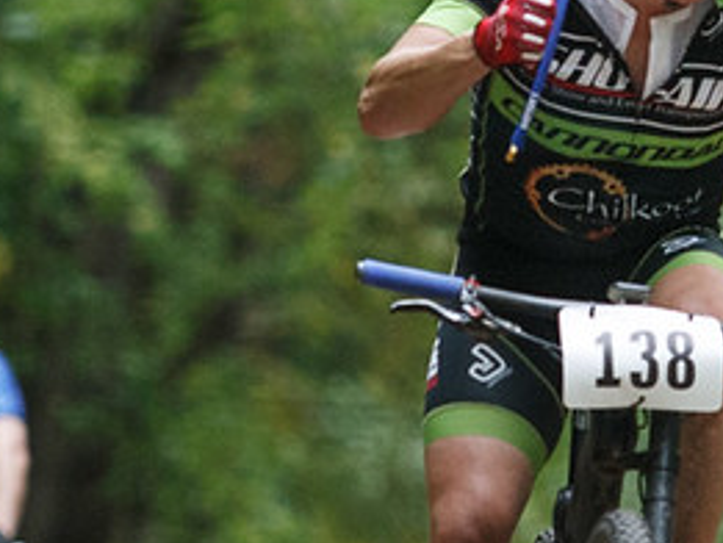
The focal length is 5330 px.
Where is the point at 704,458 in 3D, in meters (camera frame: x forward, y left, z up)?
(10.64, -0.69, -0.37)

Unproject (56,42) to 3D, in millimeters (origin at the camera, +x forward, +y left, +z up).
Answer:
(33775, 1927, 1446)

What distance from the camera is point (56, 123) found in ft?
105

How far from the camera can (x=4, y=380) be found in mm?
17528

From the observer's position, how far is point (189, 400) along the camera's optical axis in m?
38.6

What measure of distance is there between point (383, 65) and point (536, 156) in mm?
1083

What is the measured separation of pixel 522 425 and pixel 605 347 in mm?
1104

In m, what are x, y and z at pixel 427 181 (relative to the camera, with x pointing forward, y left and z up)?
(36.94, -0.46, 0.62)

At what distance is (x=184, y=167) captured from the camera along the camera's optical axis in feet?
114

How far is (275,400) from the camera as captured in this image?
41.4 meters

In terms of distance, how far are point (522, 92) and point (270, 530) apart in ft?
92.5

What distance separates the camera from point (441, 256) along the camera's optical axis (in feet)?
122

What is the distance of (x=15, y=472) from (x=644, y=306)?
6.99m

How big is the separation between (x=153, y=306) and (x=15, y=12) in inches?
247

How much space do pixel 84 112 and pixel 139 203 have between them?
1.48 meters

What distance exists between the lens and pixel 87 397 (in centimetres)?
3736

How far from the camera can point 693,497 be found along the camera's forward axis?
1072 centimetres

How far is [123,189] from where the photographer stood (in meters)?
32.3
